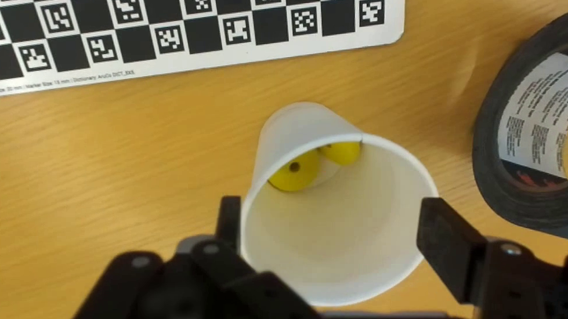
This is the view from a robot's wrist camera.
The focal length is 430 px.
Work out how far the white cup @ x=351, y=233 is from the camera's viewpoint. (in inches)
9.6
Please identify which of the spot at pixel x=435, y=37 and the spot at pixel x=463, y=240 is nearest the camera.
spot at pixel x=463, y=240
Range to the spot at pixel x=458, y=3 (inches)?
10.3
The white cup @ x=351, y=233 and the spot at pixel x=435, y=37: distance (inches)?
5.2
Would you say the spot at pixel x=429, y=31 lies more than 20 inches from where the camera is?
no
Give the depth of the spot at pixel x=368, y=149 relative to the camera. (in inches)
10.5
